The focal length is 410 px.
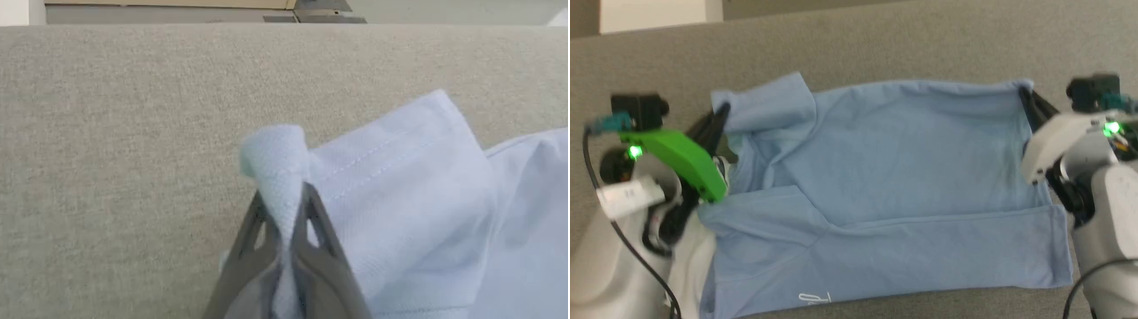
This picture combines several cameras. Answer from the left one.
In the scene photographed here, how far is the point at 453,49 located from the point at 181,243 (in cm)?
26.8

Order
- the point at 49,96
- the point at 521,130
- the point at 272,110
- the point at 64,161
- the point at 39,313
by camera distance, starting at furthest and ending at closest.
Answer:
the point at 521,130
the point at 272,110
the point at 49,96
the point at 64,161
the point at 39,313

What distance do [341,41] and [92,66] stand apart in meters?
0.168

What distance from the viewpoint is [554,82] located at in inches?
13.26

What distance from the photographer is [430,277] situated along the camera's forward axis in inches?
6.24

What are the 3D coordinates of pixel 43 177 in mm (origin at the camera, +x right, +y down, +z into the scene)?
(-103, 8, 170)

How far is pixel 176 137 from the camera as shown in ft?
0.660

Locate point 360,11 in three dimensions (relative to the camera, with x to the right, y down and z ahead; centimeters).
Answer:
(17.8, -35.1, 97.3)

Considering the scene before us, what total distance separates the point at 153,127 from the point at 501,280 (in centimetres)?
19.1

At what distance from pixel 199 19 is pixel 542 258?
72.1 cm

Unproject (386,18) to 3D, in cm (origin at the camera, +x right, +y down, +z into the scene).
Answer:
(24.3, -34.0, 98.9)

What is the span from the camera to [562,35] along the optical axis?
1.380 ft

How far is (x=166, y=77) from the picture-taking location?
22.5 centimetres

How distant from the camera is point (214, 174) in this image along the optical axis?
0.636ft

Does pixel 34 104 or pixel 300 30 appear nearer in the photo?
pixel 34 104

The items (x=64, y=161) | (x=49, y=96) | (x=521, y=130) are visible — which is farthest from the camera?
(x=521, y=130)

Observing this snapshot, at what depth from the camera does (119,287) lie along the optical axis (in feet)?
0.503

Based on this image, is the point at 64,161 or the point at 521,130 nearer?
the point at 64,161

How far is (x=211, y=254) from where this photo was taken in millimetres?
171

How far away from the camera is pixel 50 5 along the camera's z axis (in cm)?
69.9

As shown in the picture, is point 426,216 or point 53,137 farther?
point 53,137

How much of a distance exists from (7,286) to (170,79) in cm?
12.8

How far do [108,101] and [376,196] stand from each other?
143 mm
